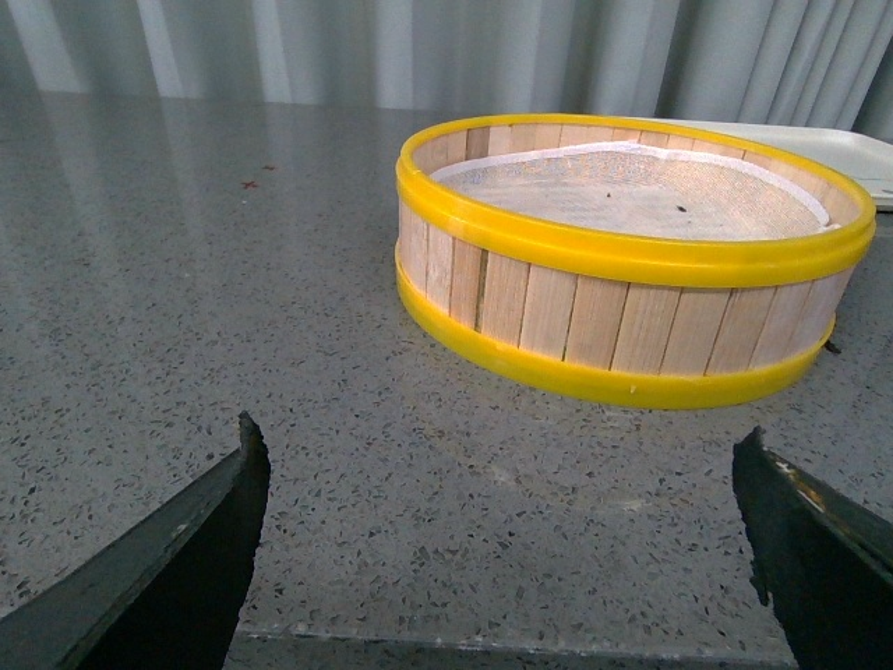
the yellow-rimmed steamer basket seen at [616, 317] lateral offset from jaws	2.1in right
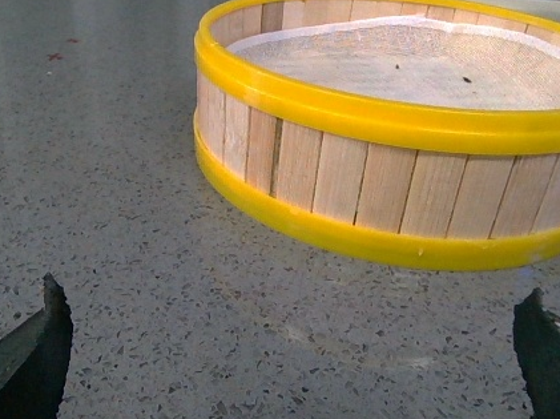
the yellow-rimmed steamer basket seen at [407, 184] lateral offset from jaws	2.1in right
